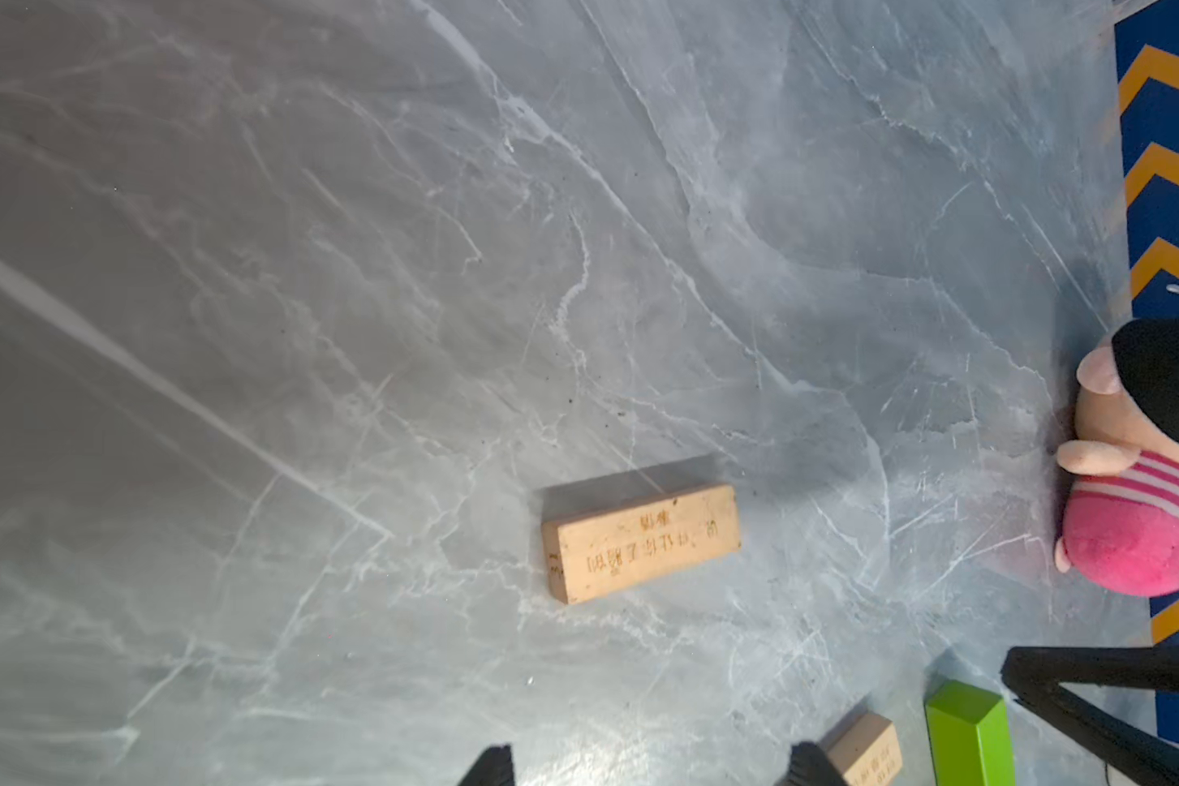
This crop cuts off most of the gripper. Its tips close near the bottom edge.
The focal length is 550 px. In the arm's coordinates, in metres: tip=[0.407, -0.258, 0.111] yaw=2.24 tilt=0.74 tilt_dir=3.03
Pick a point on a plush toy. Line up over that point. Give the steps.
Plush toy: at (1142, 459)
Spot straight below the gripper: (484, 644)
Gap right in the image ≈ 0.413 m
Gap up in the image ≈ 0.061 m
Image right, in the arm's axes = (cos(yaw), sin(yaw)) = (cos(2.24), sin(2.24)) = (-0.620, 0.784)
Image up, in the arm's axes = (-sin(yaw), cos(yaw)) = (-0.784, -0.620)
Move = gap right · image right + gap up · image up = 0.413 · (-0.620, 0.784) + 0.061 · (-0.784, -0.620) = (-0.304, 0.286) m
Goal = tip + move = (0.407, -0.258) + (-0.304, 0.286) = (0.103, 0.028) m
Distance to move = √((-0.304)² + 0.286²) = 0.417 m
Lined up already (within 0.02 m)? 0.417 ≥ 0.02, so no
